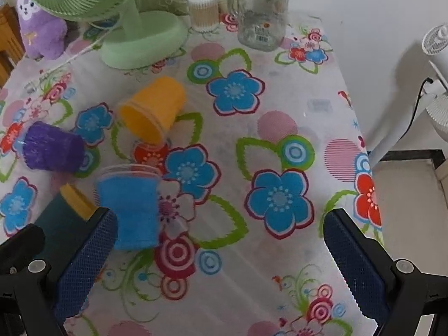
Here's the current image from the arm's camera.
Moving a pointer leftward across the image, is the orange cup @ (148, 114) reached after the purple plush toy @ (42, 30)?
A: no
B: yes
A: no

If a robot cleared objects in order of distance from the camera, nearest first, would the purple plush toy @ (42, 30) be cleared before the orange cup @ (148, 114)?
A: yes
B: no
B: no

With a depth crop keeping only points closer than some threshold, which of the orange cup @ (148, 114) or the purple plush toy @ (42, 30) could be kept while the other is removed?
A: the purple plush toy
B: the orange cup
B: the orange cup

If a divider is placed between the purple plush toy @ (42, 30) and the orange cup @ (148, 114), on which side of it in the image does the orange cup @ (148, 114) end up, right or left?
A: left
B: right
B: right

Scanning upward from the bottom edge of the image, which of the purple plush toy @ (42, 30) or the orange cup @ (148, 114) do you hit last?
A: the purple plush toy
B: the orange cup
A: the purple plush toy

